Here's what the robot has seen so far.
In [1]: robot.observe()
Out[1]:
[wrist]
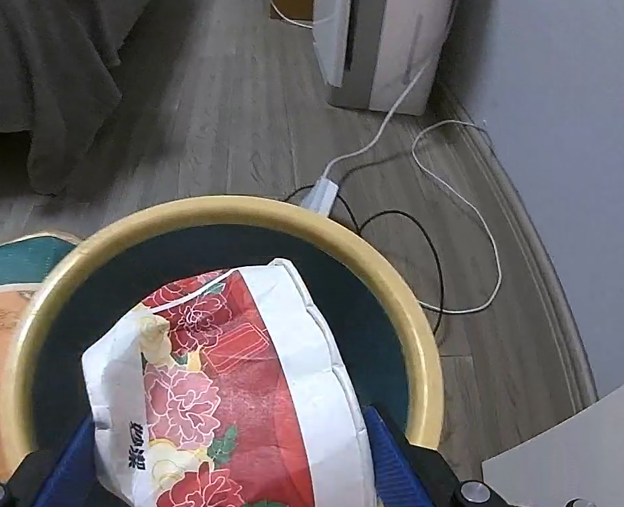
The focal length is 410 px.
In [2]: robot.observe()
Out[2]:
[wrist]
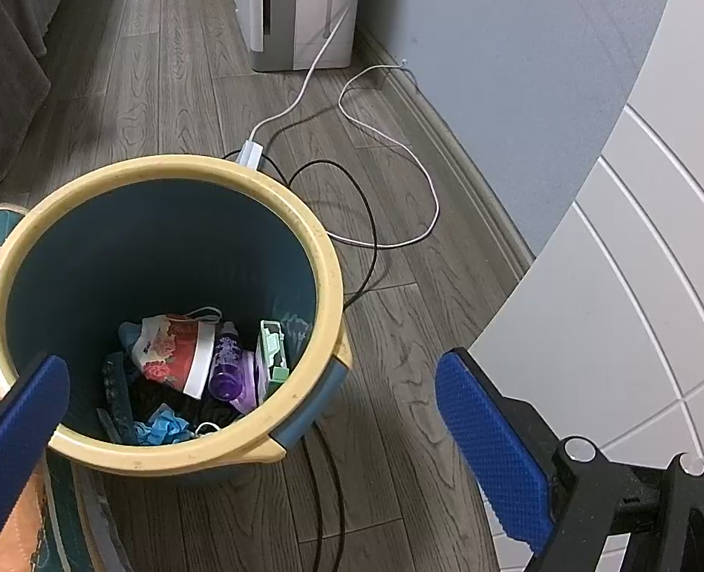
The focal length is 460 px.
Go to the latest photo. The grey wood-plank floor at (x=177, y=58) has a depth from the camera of 93.3cm.
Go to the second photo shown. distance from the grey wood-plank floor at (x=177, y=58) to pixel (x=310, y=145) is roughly 46.1cm
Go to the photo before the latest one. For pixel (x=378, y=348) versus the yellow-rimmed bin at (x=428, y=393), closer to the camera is the yellow-rimmed bin at (x=428, y=393).
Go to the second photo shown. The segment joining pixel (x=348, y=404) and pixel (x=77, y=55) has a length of 106.6cm.
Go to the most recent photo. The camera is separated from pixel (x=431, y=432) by 53.3cm.
